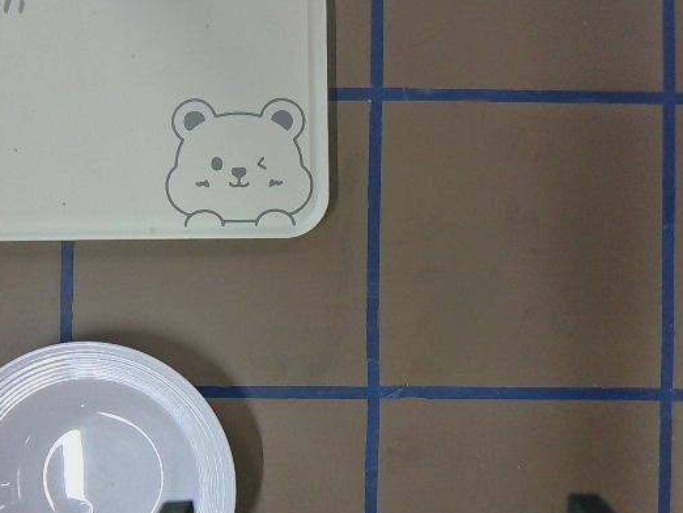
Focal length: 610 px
<question>To centre the tray @ (106, 107) in the shot, which way should the camera pan, left or right?</question>
<answer>left</answer>
<question>Which way should the plate @ (80, 483) be pushed to move it toward the nearest side edge of the photo, right or left?</question>
<answer>left</answer>
<question>Which of the image's two halves, right or left, should you print if you want the plate @ (80, 483) out of the print?</question>
<answer>right</answer>
